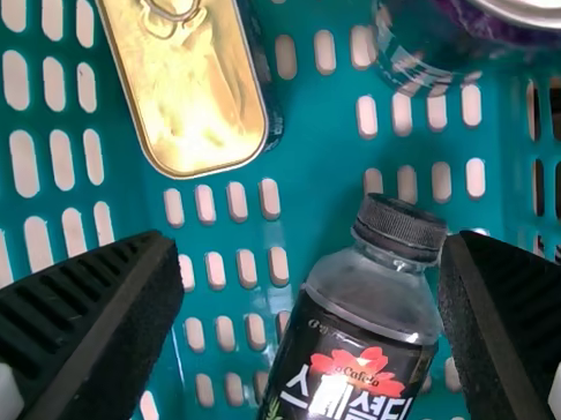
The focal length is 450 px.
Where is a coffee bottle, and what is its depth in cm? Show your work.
Position in the image: (349, 377)
Edge pixels: (287, 330), (422, 380)
Apparent span = sqrt((422 - 287)**2 + (380 - 330)**2) = 144 px
Actual span ~ 6.0 cm
Depth = focal length * actual span / apparent span = 450 * 6.0 / 144 = 18.8 cm
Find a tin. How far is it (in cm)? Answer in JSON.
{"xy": [186, 60], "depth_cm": 18.4}
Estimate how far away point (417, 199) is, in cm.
23.9
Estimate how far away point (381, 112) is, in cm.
23.2
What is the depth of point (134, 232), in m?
0.232
